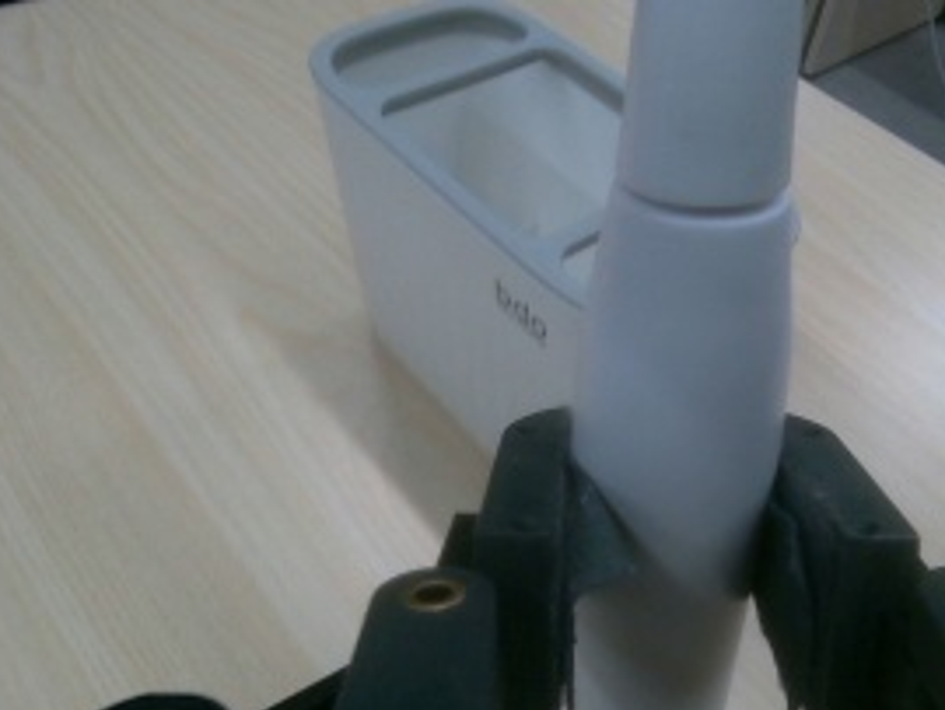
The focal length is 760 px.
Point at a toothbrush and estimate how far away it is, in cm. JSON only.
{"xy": [687, 334], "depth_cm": 7.6}
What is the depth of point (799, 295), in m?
0.353
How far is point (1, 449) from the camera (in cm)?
26.2
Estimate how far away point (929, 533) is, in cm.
28.4
